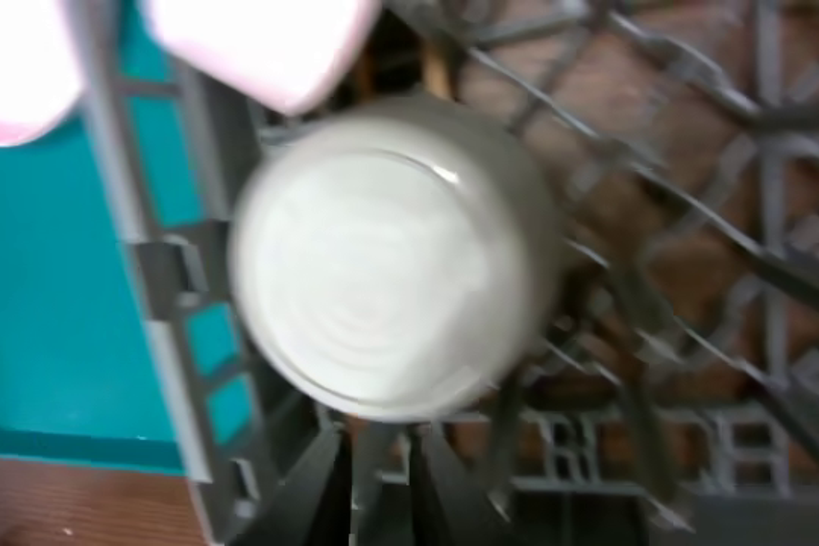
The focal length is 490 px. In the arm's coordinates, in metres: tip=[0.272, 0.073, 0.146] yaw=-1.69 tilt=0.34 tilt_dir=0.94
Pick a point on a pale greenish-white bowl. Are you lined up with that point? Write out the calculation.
Pale greenish-white bowl: pixel (390, 258)
Where the gripper would land: (435, 338)
Gap right in the picture: about -0.016 m
Gap up in the picture: about 0.022 m
Picture right, in the arm's axes = (cos(yaw), sin(yaw)) = (cos(-1.69), sin(-1.69)) = (-0.119, -0.993)
Picture up, in the arm's axes = (-sin(yaw), cos(yaw)) = (0.993, -0.119)
Move = gap right * picture right + gap up * picture up = -0.016 * (-0.119, -0.993) + 0.022 * (0.993, -0.119) = (0.024, 0.013) m
Goal = tip + move = (0.272, 0.073) + (0.024, 0.013) = (0.296, 0.086) m
Length of the move = sqrt(0.024^2 + 0.013^2) = 0.027 m
Lined up (within 0.02 m)? 0.027 >= 0.02, so no
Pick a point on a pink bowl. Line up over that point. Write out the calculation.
Pink bowl: pixel (263, 47)
Where the gripper would land: (435, 338)
Gap right in the picture: about -0.055 m
Gap up in the picture: about 0.084 m
Picture right, in the arm's axes = (cos(yaw), sin(yaw)) = (cos(-1.69), sin(-1.69)) = (-0.119, -0.993)
Picture up, in the arm's axes = (-sin(yaw), cos(yaw)) = (0.993, -0.119)
Move = gap right * picture right + gap up * picture up = -0.055 * (-0.119, -0.993) + 0.084 * (0.993, -0.119) = (0.090, 0.045) m
Goal = tip + move = (0.272, 0.073) + (0.090, 0.045) = (0.362, 0.118) m
Length of the move = sqrt(0.090^2 + 0.045^2) = 0.101 m
Lined up to begin with (within 0.02 m)? 0.101 >= 0.02, so no
